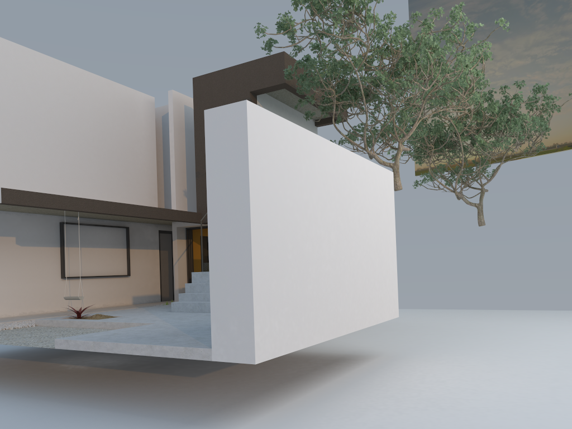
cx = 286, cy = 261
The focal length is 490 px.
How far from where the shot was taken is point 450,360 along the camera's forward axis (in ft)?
24.7

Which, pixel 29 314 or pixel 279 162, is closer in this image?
pixel 279 162

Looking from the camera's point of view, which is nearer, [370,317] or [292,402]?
[292,402]

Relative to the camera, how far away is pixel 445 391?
224 inches

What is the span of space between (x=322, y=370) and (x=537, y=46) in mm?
17688

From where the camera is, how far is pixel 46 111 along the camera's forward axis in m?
11.1

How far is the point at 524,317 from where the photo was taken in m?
13.1

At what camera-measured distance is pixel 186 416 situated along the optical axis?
504cm

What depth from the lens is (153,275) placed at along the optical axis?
13.7m

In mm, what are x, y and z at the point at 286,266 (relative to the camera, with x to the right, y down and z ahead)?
(8, 50, 4914)

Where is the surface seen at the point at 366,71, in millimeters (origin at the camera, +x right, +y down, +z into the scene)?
(1538, -3619, 9399)

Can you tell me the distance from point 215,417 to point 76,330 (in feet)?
12.2

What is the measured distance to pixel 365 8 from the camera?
8.18 meters

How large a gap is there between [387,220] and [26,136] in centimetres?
803

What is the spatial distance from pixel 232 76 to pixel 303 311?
868 cm

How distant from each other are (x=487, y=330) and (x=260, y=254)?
7.84 metres

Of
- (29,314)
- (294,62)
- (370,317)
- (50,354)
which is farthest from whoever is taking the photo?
(294,62)

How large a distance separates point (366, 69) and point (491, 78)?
13.2 metres

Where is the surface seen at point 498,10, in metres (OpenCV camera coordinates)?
(8.54, -10.06, 19.82)

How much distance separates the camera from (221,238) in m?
4.55

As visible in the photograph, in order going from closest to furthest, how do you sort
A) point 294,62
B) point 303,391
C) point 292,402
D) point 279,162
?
point 279,162 → point 292,402 → point 303,391 → point 294,62

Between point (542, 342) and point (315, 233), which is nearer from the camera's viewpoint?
point (315, 233)

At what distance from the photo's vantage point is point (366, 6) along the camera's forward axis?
8.17 m
